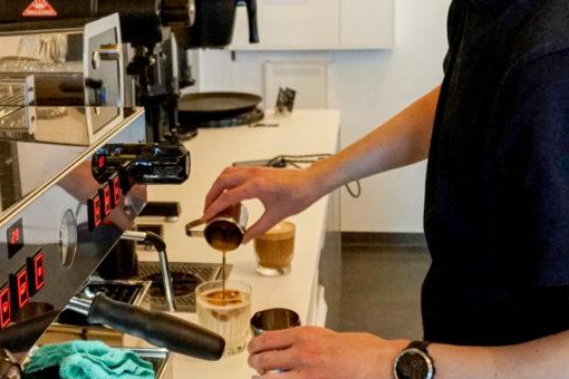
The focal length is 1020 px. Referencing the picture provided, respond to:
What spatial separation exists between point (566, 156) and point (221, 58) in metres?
4.24

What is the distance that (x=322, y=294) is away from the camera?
2382 mm

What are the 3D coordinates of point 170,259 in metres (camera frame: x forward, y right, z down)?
(2.04, -0.23, 0.14)

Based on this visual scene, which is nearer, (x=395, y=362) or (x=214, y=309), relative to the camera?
(x=395, y=362)

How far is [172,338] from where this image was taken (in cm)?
135

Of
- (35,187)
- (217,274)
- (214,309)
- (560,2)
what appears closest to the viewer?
(35,187)

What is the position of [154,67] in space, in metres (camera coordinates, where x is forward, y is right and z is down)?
(2.14, -0.27, -0.26)

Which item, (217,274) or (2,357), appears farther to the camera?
(217,274)

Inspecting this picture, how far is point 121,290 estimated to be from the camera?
163cm

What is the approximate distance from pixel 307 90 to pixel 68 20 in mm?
3405

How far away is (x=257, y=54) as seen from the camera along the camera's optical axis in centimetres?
513

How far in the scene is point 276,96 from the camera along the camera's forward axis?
208 inches

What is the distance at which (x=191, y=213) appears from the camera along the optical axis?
2.31m

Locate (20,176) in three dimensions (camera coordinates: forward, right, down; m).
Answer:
(0.99, -0.26, -0.01)

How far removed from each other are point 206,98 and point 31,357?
2333 millimetres

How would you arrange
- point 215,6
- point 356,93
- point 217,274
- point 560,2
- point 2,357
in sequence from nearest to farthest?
point 2,357 → point 560,2 → point 217,274 → point 215,6 → point 356,93

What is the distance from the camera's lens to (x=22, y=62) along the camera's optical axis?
1515 millimetres

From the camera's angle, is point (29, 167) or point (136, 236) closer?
point (29, 167)

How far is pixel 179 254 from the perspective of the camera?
2071 millimetres

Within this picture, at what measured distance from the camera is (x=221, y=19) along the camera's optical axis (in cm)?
233

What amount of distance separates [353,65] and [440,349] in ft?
13.3

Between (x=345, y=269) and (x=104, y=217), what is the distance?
387 centimetres

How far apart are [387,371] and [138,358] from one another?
36 centimetres
